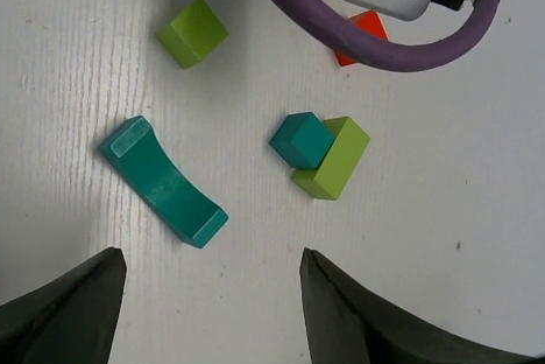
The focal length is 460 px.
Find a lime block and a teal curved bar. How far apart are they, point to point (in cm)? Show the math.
Lime block: at (333, 159), depth ≈ 29.0 cm
Teal curved bar: at (163, 182), depth ≈ 25.2 cm
Gap across the image ≈ 10.4 cm
Depth gap = 29.0 - 25.2 = 3.8 cm
Total distance = √(gap across the image² + depth gap²) = √(10.4² + 3.8²) = 11.1 cm
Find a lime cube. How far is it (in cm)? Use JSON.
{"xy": [192, 32], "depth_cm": 23.9}
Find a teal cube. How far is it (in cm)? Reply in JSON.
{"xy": [301, 139], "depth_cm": 27.7}
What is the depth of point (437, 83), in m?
0.366
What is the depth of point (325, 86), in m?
0.313
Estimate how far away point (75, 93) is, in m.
0.236
